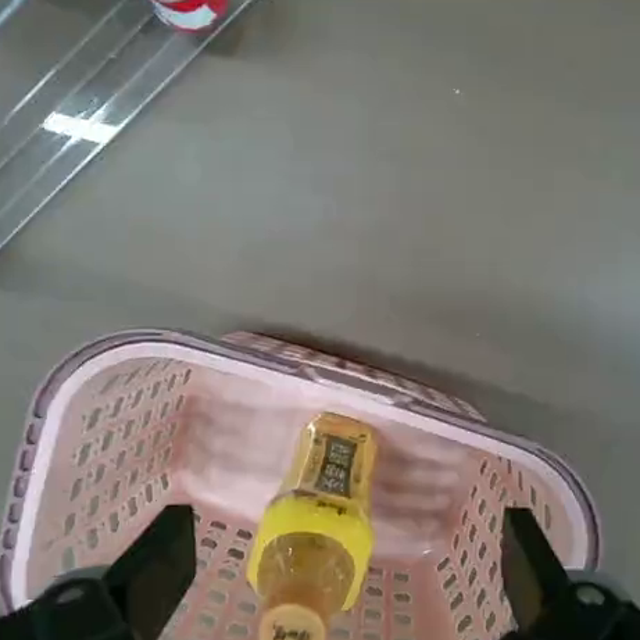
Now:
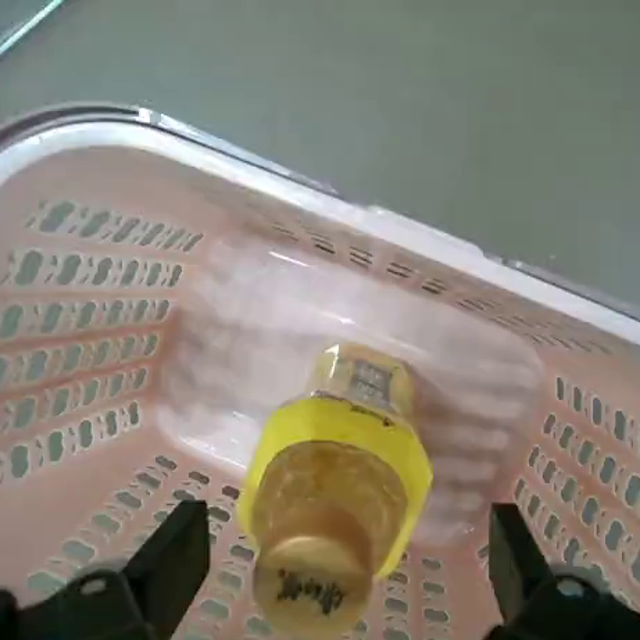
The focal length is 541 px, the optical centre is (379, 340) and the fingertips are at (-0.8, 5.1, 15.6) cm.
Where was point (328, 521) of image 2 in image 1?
[302, 591]
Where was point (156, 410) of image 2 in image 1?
[181, 474]
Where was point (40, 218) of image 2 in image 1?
[99, 389]
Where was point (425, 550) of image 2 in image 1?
[396, 565]
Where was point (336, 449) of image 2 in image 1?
[308, 536]
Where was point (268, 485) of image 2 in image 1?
[266, 563]
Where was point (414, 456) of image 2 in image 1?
[359, 532]
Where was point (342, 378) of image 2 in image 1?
[314, 465]
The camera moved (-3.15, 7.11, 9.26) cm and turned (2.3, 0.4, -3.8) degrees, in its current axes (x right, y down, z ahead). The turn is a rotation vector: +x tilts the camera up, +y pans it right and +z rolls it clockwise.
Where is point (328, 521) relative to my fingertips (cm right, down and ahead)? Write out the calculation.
In image 1: (302, 591)
Lens distortion: small
Without the rotation = (302, 591) rotated by (-2.3, -0.4, 3.8) degrees = (279, 612)
Shift in y = 612 - 521 = 91 px
Pixels from centre = 612 - 340 = 272 px
Depth = (focal length × move down - pixels from centre × move ahead) / shift = (541 × 7.11 - 272 × 9.26) / 91 = (3846.51 - 2518.72) / 91 = 1327.79 / 91 = 14.6 cm
Right of the camera = (x - centre x) × depth / focal length = (328 - 379) × 14.6 / 541 = -1.4 cm
Down from the camera = (y - centre y) × depth / focal length = (521 - 340) × 14.6 / 541 = 4.9 cm
From the fingertips = (right, down, depth) - fingertips = (-1.4, 4.9, 14.6) - (-0.8, 5.1, 15.6) = (-0.6, -0.2, -1.0) cm
If I closed now, would that point be between the fingertips? yes
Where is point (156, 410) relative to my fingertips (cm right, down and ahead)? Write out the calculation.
In image 1: (181, 474)
Lens distortion: small
Without the rotation = (181, 474) rotated by (-2.3, -0.4, 3.8) degrees = (165, 484)
Shift in y = 484 - 410 = 74 px
Pixels from centre = 484 - 340 = 144 px
Depth = (focal length × move down - pixels from centre × move ahead) / shift = (541 × 7.11 - 144 × 9.26) / 74 = (3846.51 - 1333.44) / 74 = 2513.07 / 74 = 34.0 cm
Right of the camera = (x - centre x) × depth / focal length = (156 - 379) × 34.0 / 541 = -14.0 cm
Down from the camera = (y - centre y) × depth / focal length = (410 - 340) × 34.0 / 541 = 4.4 cm
From the fingertips = (right, down, depth) - fingertips = (-14.0, 4.4, 34.0) - (-0.8, 5.1, 15.6) = (-13.2, -0.7, 18.4) cm
If I closed now, would that point be between the fingertips? no
